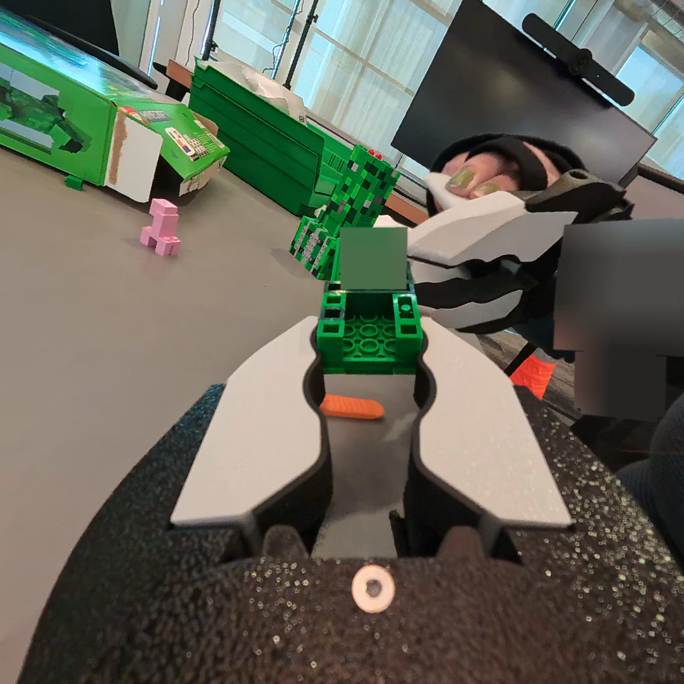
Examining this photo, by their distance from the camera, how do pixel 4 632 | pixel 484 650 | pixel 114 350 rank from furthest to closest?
pixel 114 350
pixel 4 632
pixel 484 650

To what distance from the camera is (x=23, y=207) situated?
0.888 feet

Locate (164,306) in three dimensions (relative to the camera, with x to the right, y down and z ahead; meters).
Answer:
(-0.120, -0.025, 0.252)

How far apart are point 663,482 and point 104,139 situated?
0.504m

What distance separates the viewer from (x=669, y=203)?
2.809ft

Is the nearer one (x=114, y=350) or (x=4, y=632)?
(x=4, y=632)

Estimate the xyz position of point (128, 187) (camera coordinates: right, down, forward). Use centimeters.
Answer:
(-19.3, -14.2, 34.1)

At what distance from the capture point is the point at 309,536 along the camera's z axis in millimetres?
158

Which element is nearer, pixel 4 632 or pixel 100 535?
pixel 100 535

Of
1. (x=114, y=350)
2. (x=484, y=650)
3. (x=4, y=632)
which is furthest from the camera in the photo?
(x=114, y=350)

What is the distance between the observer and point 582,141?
244.6 centimetres

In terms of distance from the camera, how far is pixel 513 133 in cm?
247.3

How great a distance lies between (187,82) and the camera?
31.23 inches

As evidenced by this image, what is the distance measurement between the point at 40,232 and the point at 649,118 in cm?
507.8

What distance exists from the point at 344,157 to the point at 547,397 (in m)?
2.452

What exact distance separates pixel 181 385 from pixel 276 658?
17.7cm

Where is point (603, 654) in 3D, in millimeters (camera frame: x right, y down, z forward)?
(33, 39, 41)

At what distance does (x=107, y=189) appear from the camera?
13.98 inches

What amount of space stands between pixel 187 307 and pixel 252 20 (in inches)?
179.08

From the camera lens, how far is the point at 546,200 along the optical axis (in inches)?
5.51

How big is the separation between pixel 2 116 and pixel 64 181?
0.204 ft

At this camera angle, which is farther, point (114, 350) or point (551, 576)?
point (114, 350)

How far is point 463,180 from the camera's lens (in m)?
0.156
